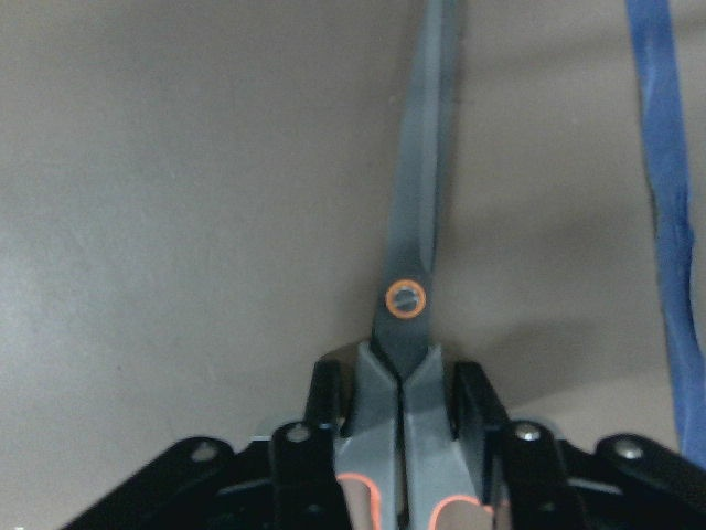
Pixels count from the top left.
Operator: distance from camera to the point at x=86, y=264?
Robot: 5.7 inches
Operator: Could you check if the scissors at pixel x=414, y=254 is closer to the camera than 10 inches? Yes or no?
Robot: Yes
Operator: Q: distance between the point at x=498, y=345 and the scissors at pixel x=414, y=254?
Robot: 1.5 inches
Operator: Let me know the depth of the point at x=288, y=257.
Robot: 5.7 inches
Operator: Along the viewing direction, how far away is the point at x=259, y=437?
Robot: 4.3 inches
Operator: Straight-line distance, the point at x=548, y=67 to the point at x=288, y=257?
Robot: 3.3 inches
